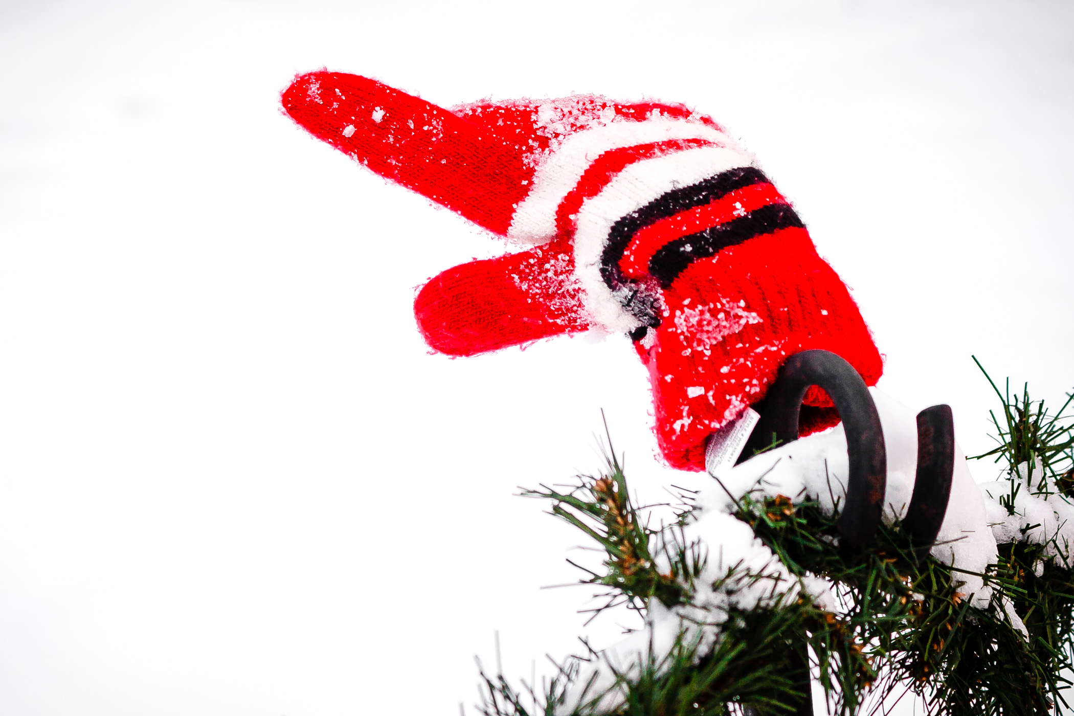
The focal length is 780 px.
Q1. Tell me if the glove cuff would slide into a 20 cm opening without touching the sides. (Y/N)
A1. Y.

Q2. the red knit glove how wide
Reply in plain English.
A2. Width-wise, the red knit glove comes in at 8.7 cm.

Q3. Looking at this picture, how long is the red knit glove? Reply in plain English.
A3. The object referred to as the red knit glove is roughly 22.1 cm long.

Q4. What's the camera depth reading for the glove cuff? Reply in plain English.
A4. The picture puts the glove cuff at a depth of 22.9 cm.

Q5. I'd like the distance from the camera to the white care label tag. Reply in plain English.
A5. From where the picture was taken, the white care label tag is about 22.6 cm away.

